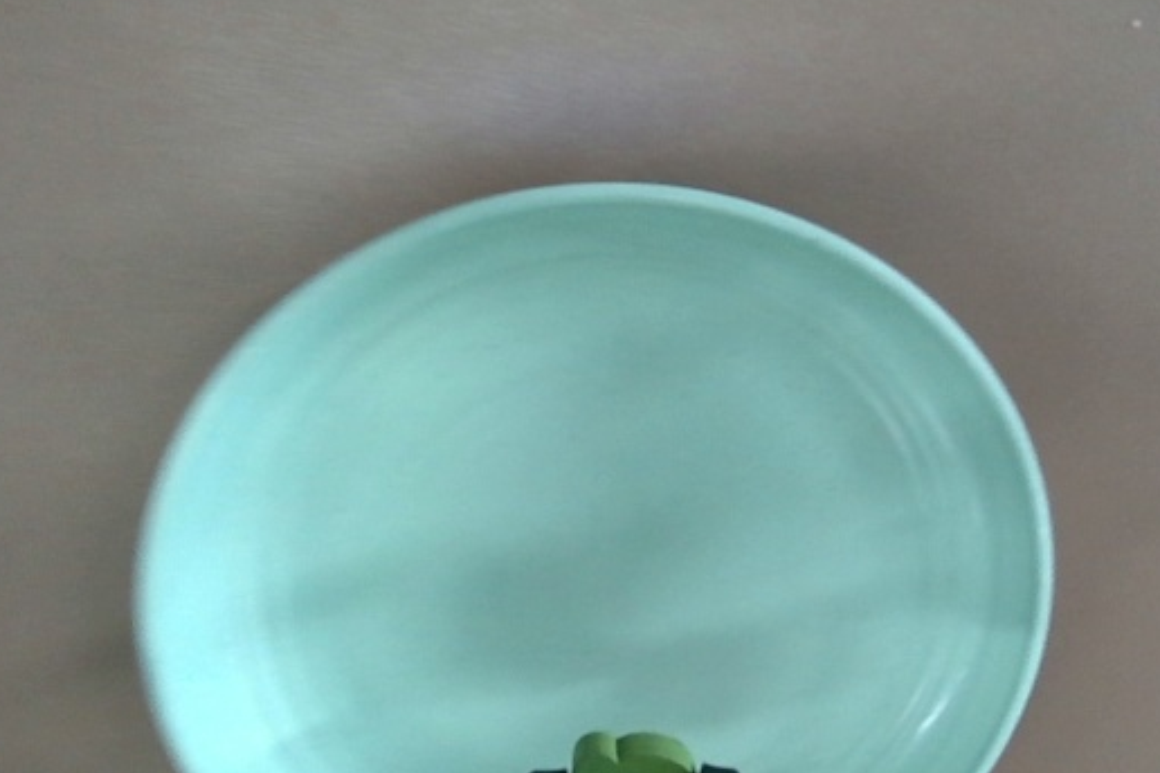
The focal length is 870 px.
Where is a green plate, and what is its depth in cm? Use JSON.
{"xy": [621, 459], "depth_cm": 19.9}
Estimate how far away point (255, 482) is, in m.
0.180
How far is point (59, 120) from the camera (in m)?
0.164
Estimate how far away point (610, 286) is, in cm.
18.2
